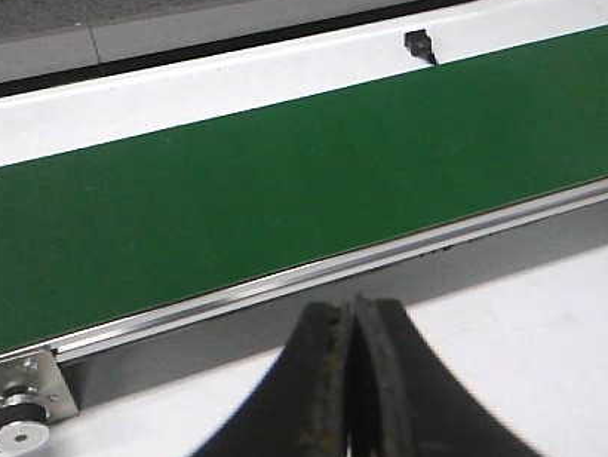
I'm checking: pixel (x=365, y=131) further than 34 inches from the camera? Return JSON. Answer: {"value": false}
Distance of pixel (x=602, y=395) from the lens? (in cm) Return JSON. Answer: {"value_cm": 42.5}
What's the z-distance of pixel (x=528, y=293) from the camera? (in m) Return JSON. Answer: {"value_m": 0.476}
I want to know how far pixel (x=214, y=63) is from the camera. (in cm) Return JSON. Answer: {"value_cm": 67.3}
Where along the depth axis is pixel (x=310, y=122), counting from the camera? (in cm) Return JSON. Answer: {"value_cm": 50.0}
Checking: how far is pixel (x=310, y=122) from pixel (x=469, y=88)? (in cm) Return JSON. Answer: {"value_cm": 11.9}
